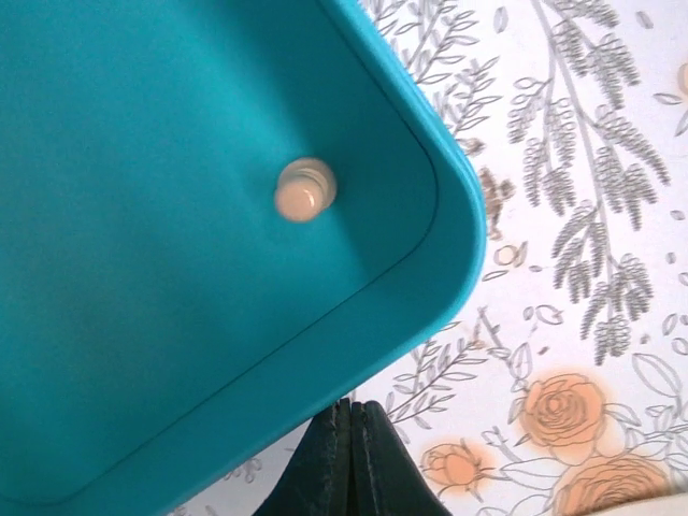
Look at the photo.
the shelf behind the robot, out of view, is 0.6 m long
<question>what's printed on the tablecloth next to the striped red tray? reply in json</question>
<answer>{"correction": "the tray is plain teal, not striped red", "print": "flowers and leaves"}</answer>
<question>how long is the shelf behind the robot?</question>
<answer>0.6 m</answer>
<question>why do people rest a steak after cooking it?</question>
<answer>so it stays juicy</answer>
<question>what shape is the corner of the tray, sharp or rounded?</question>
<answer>it's rounded</answer>
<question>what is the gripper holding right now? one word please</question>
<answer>nothing</answer>
<question>Between the teal tray seen at (x=99, y=247) and point (x=489, y=67), what's the distance? Give it in centimeters.</question>
<answer>12.2 centimeters</answer>
<question>what depth is the teal tray seen at (x=99, y=247) at
Give it in centimeters.</question>
<answer>13.7 centimeters</answer>
<question>Give me the depth of point (x=489, y=67). Give it in centimeters.</question>
<answer>12.2 centimeters</answer>
